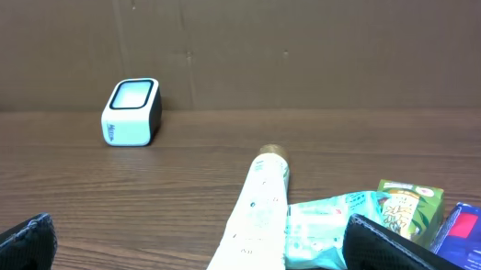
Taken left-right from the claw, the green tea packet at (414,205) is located 8 inches to the right.
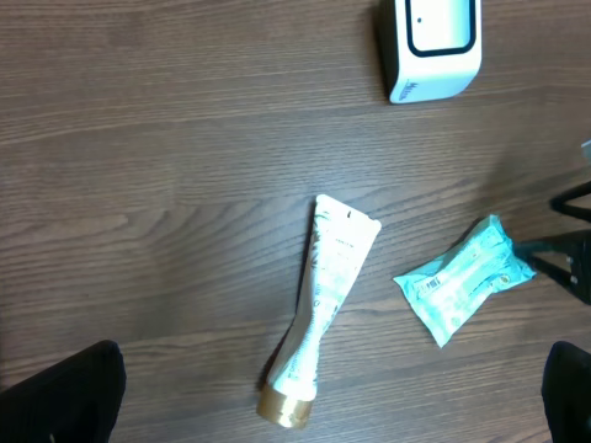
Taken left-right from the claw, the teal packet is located 6 inches to the right.
